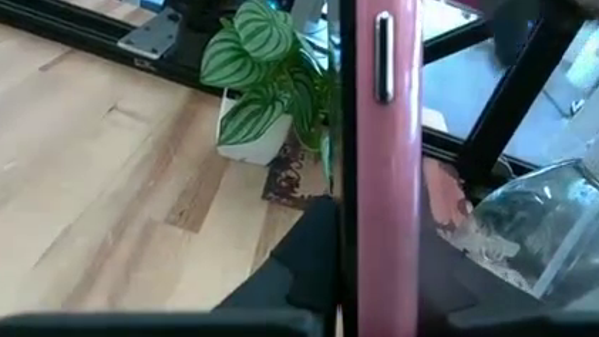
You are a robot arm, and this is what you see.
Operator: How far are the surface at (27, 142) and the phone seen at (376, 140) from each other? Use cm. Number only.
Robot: 39.5
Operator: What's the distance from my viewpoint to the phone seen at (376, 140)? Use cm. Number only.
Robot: 6.3
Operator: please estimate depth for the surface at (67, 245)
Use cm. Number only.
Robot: 31.6
